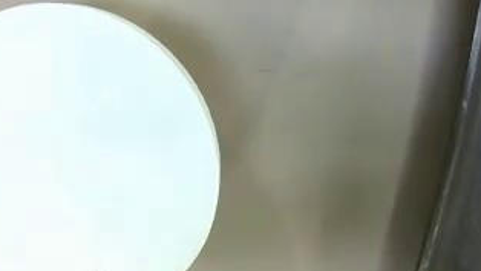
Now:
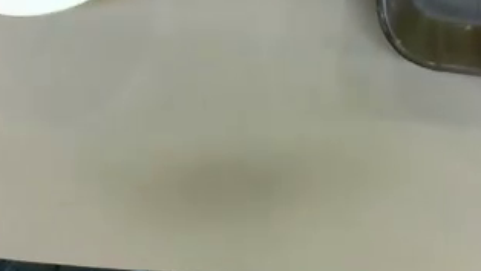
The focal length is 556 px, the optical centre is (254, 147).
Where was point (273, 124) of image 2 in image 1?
out of view
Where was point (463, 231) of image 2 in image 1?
out of view
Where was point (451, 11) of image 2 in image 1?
out of view
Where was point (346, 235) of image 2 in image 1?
out of view
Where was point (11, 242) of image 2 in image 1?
out of view
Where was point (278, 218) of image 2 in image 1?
out of view
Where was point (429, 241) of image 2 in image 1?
out of view
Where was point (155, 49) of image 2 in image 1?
out of view
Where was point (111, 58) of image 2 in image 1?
out of view
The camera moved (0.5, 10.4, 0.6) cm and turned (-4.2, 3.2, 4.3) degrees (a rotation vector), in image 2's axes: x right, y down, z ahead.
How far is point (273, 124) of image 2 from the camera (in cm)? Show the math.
Match in image 1: out of view, so can't triangulate
Estimated depth: about 26.5 cm
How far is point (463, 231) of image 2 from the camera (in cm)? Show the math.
Match in image 1: out of view, so can't triangulate
Estimated depth: about 29.2 cm
